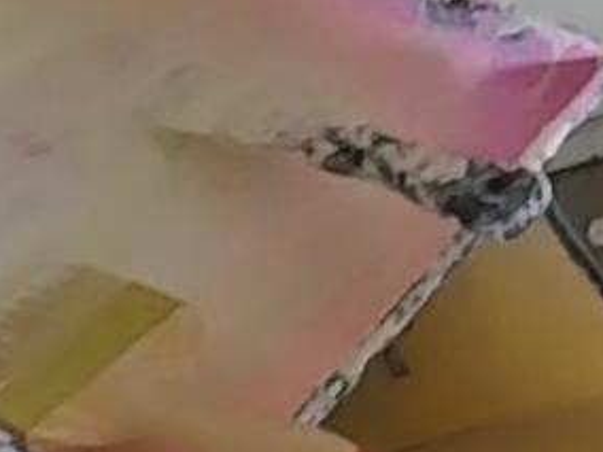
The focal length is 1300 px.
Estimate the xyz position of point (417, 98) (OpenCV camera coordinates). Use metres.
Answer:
(0.048, -0.053, 0.541)

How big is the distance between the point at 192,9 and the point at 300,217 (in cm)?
15.4

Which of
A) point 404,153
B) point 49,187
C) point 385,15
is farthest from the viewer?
point 385,15

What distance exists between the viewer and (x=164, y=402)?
1.307 ft

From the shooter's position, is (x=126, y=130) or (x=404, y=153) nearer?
(x=404, y=153)

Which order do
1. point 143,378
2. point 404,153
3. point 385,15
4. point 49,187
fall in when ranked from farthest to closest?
point 385,15 → point 49,187 → point 404,153 → point 143,378

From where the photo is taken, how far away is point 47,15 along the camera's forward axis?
625mm

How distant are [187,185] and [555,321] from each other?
6.08 inches

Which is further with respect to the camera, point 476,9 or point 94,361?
point 476,9

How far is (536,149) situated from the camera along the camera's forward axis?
18.58 inches

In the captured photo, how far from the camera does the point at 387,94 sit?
0.54m

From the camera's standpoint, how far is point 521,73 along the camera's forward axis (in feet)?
1.78

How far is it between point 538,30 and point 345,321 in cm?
16.1

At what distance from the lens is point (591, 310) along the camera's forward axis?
53.3 cm

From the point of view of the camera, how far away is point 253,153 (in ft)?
1.69

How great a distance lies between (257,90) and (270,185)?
2.25 inches

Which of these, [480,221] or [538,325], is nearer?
[480,221]

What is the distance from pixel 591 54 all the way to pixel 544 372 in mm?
130

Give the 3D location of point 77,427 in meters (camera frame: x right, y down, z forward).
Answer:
(-0.066, 0.060, 0.393)

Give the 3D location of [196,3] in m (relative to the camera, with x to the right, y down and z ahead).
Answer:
(-0.048, -0.102, 0.606)

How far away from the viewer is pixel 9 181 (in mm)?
518

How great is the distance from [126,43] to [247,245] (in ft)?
0.50

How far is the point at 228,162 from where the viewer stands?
0.51m
